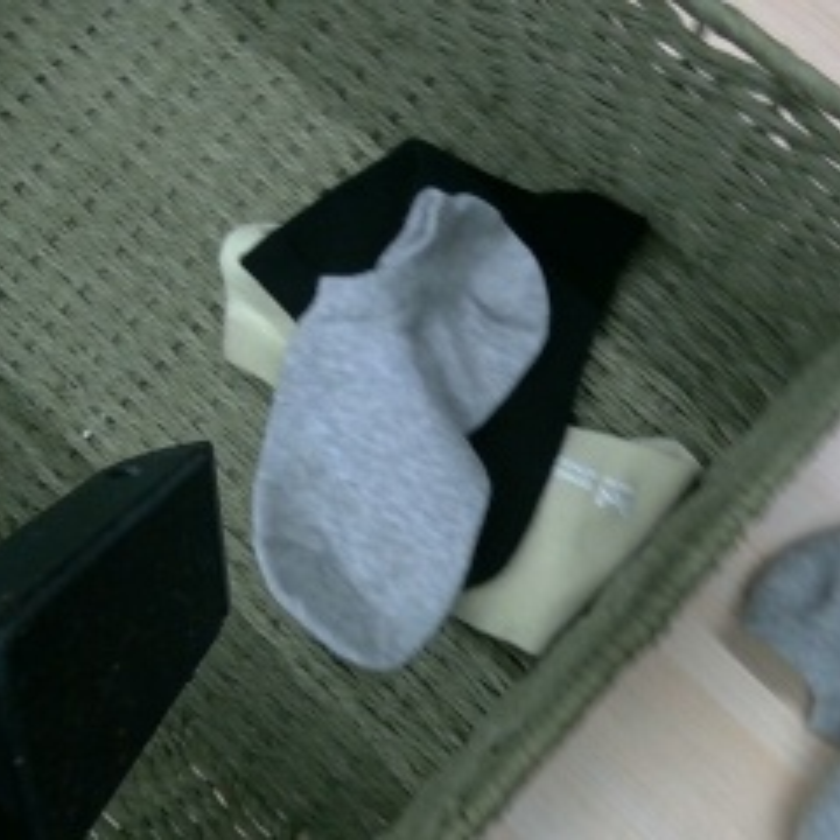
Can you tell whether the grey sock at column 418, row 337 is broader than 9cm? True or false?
false
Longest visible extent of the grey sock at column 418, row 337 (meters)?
0.138m
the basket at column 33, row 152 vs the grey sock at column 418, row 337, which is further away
the basket
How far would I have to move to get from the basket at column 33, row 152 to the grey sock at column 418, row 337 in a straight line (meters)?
0.202m
